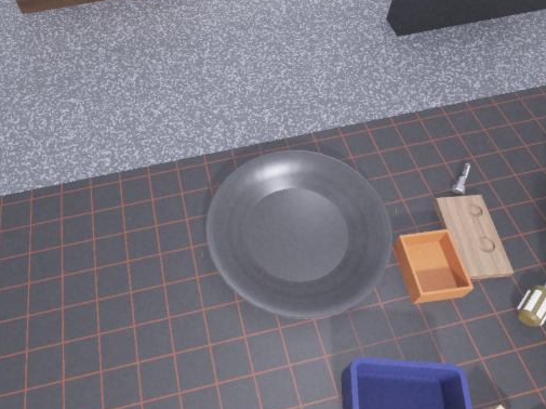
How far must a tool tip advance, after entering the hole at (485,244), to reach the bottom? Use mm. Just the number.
4
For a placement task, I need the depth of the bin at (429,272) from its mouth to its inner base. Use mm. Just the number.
25
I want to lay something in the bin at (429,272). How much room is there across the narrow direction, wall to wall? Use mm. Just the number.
49
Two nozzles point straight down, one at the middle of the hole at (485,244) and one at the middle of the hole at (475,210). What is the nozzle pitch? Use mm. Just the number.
43
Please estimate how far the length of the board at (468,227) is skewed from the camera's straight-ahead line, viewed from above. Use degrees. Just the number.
10
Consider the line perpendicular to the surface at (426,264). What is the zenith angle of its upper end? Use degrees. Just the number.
0
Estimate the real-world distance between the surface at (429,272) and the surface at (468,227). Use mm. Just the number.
72
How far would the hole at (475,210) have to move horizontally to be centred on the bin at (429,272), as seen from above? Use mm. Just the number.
96
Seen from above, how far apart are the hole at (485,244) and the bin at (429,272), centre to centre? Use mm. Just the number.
72
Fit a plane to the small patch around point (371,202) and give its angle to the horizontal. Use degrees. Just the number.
25
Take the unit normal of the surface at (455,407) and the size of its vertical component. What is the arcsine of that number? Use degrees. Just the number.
0
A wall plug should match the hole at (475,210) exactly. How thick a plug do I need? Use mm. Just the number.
16
